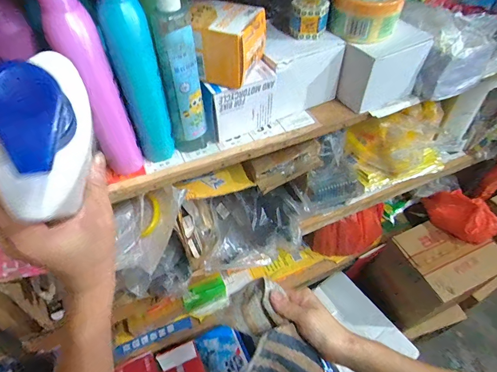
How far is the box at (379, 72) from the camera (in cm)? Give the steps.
Edge pixels: (400, 20), (358, 113)
Real size ≈ 15.4 cm
Apparent size = sqrt((400 - 358)^2 + (113 - 20)^2) = 102 px
Focal length ≈ 320 px
Depth = focal length * real size / apparent size = 320 * 15.4 / 102 = 48.3 cm
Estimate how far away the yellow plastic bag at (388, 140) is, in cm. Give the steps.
Edge pixels: (344, 149), (442, 119)
Real size ≈ 23.1 cm
Apparent size = sqrt((442 - 344)^2 + (149 - 119)^2) = 102 px
Depth = focal length * real size / apparent size = 320 * 23.1 / 102 = 72.5 cm
